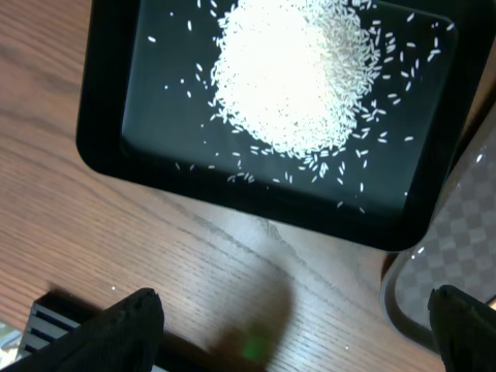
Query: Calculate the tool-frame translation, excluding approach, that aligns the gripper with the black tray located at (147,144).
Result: You'd move 0.12 meters left and 0.02 meters down.
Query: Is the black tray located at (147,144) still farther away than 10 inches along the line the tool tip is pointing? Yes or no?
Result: no
